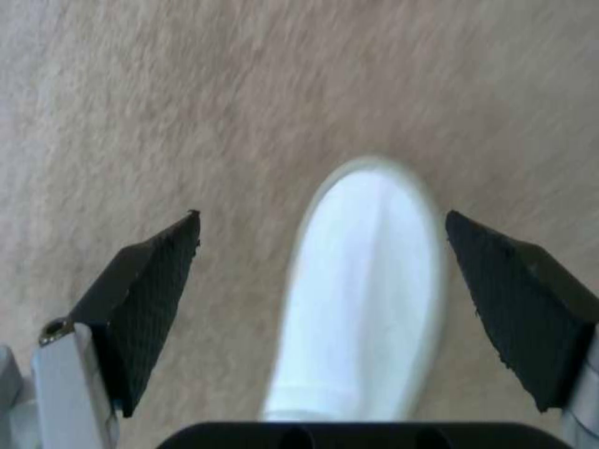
which one closer to camera, pixel 32,107 or pixel 216,404? Answer: pixel 216,404
Which one is more distant from the lens: pixel 460,38 or pixel 172,189? Answer: pixel 172,189
I want to know how far pixel 172,189 is from pixel 267,357. Round it. Answer: around 7 in
Pixel 217,283 to pixel 32,107, how far? Round it. Answer: around 16 in
Pixel 385,65 is how far from pixel 460,38? Round it. Answer: around 2 in
Check whether the distance from the camera to pixel 385,65 is below 20 in. Answer: yes
I want to know how far pixel 267,357 is from the camera. Round it. Answer: around 10 in
What depth would a depth sensor at the camera report for pixel 217,283? Round it. Answer: around 11 in
